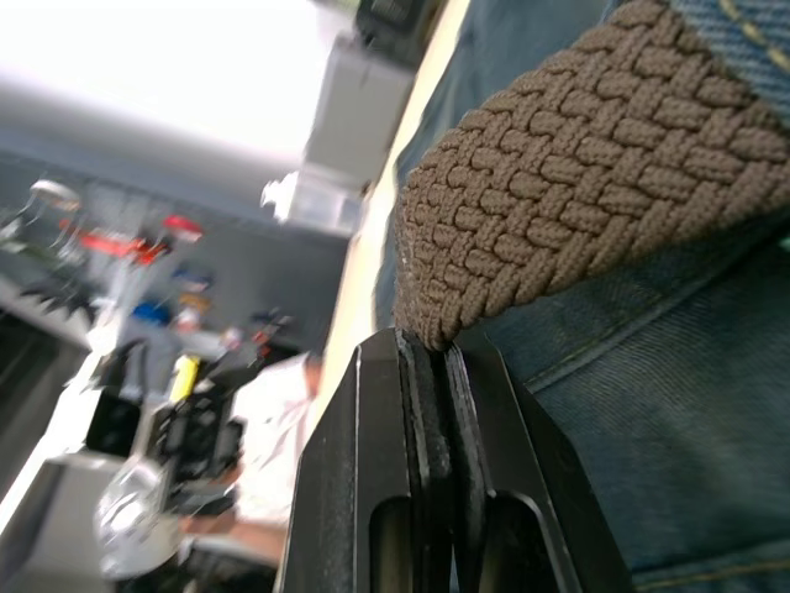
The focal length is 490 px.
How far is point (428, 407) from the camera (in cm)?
6.6
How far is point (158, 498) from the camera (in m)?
0.336
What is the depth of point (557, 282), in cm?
6.8
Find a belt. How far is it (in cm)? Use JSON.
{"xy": [580, 184], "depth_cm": 6.6}
